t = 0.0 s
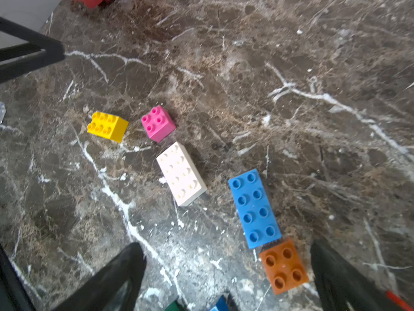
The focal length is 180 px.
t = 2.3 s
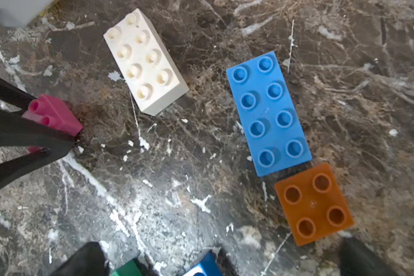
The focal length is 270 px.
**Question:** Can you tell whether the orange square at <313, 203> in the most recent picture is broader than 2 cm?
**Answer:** Yes.

